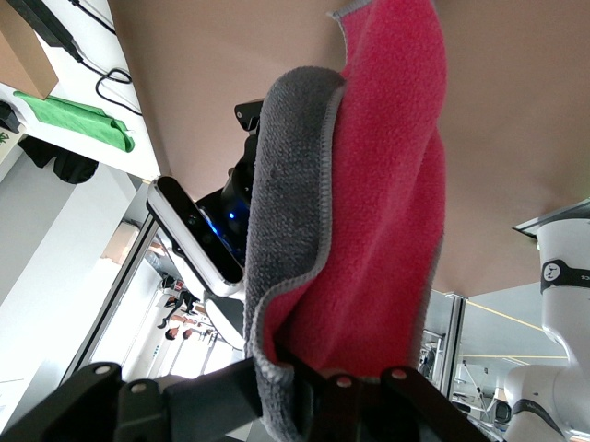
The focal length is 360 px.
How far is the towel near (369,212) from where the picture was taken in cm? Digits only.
14.3

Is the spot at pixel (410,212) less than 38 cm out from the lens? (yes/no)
yes

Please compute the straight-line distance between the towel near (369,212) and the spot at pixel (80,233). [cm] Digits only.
292.5

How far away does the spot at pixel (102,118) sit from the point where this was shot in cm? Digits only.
95.0

